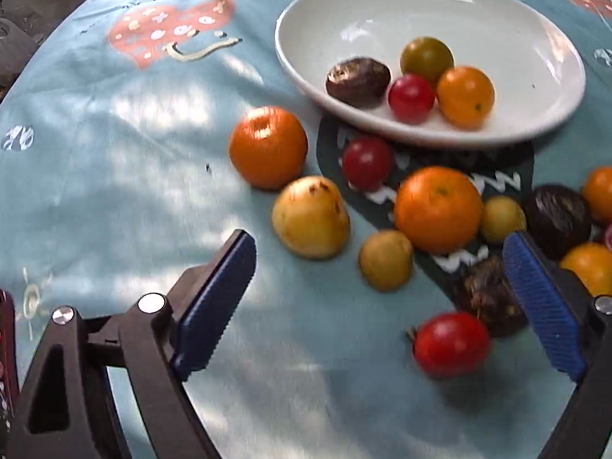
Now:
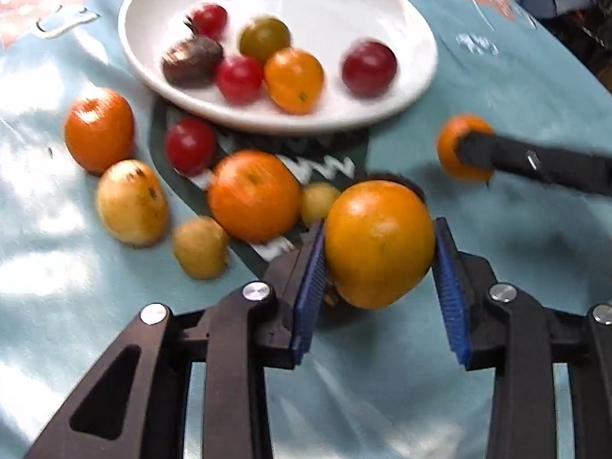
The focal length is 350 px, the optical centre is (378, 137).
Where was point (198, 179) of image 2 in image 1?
[376, 194]
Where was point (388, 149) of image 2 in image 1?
[550, 162]
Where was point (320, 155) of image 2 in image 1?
[491, 170]
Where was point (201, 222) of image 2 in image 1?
[390, 236]
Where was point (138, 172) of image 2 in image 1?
[324, 187]
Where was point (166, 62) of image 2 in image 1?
[330, 82]
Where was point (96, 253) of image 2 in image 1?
[268, 266]
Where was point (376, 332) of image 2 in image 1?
hidden
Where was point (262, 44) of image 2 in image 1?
[426, 64]
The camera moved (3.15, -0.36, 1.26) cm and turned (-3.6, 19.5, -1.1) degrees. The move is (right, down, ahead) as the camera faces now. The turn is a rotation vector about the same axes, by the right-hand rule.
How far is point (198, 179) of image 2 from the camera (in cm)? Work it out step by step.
In image 1: (376, 194)
Lens distortion: too large to triangulate
Estimated depth ~ 17.6 cm
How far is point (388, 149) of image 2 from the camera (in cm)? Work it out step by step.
In image 1: (550, 162)
Lens distortion: too large to triangulate
Estimated depth ~ 23.1 cm
